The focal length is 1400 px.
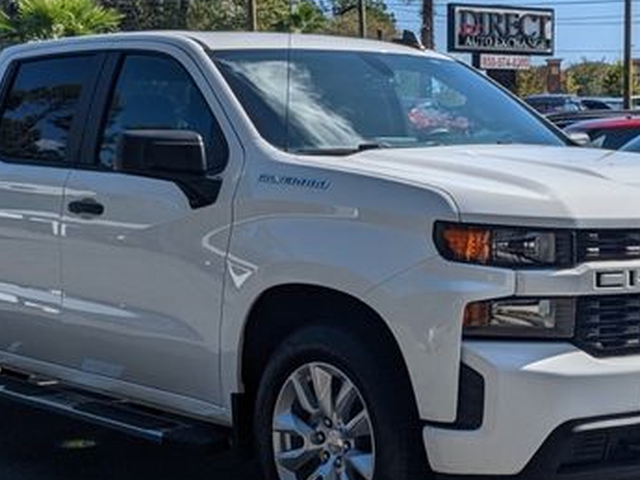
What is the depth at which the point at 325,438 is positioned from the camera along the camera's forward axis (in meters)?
5.07

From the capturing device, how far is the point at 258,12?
206 ft

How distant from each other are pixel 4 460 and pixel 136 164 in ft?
7.30

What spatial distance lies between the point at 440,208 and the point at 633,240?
0.66 metres

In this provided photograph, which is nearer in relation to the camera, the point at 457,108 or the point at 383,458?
the point at 383,458

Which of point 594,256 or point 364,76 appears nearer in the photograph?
point 594,256

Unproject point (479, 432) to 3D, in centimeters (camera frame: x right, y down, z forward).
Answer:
(52, 63, 452)

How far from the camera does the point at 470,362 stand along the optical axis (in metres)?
4.54

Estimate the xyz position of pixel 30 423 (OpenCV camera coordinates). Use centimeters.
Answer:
(-162, 103, 785)

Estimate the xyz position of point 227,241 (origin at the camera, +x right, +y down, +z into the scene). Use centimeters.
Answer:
(-36, 1, 542)

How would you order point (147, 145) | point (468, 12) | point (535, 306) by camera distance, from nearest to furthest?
point (535, 306), point (147, 145), point (468, 12)

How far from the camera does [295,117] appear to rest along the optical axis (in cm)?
568

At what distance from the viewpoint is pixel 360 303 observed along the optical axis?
16.3 ft

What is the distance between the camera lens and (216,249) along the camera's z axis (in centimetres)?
547

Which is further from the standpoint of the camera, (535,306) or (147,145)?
(147,145)

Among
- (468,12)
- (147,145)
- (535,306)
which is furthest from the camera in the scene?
(468,12)

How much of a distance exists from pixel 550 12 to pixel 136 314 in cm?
3765

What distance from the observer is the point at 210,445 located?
18.0 ft

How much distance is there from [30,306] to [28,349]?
25cm

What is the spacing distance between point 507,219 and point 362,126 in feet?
4.43

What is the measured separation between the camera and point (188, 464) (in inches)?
270

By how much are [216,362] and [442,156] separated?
1195mm

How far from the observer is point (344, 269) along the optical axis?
16.1 ft
